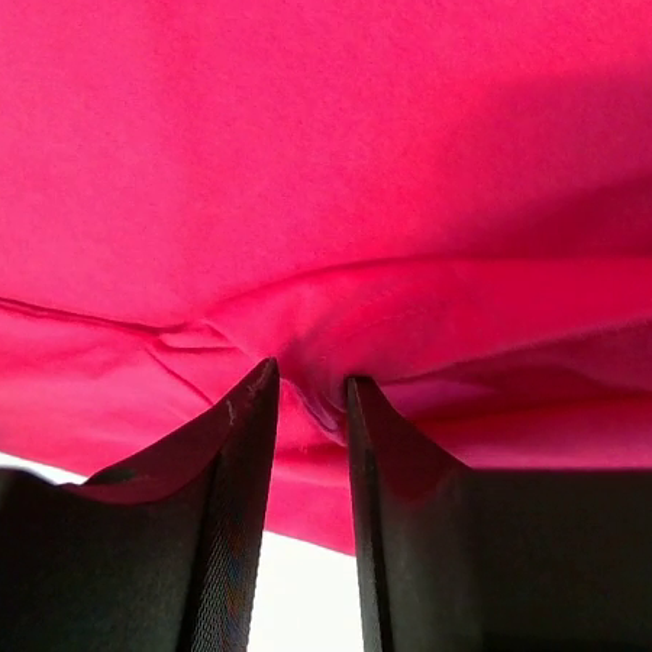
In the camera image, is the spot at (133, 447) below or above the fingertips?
below
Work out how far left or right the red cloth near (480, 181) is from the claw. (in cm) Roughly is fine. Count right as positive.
4
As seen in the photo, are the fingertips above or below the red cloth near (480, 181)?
below
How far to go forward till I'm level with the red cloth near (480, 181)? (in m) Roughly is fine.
0.02
